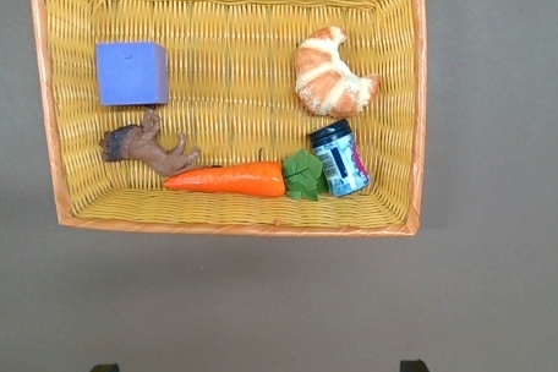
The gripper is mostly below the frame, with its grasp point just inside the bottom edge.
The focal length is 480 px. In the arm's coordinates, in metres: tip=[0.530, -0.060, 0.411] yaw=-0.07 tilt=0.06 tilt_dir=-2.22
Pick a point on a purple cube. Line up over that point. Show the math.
Purple cube: at (132, 66)
Where the gripper would land: (291, 195)
Error right in the picture ≈ -0.160 m
Error up in the picture ≈ 0.139 m
Picture right, in the arm's axes = (cos(yaw), sin(yaw)) = (cos(-0.07), sin(-0.07)) = (0.998, -0.070)
Picture up, in the arm's axes = (-sin(yaw), cos(yaw)) = (0.070, 0.998)
Move = error right × picture right + error up × picture up = -0.160 × (0.998, -0.070) + 0.139 × (0.070, 0.998) = (-0.150, 0.150) m
Goal = tip + move = (0.530, -0.060) + (-0.150, 0.150) = (0.380, 0.090) m
Length of the move = √((-0.150)² + 0.150²) = 0.212 m
Lined up before the move (within 0.02 m)? 0.212 ≥ 0.02, so no
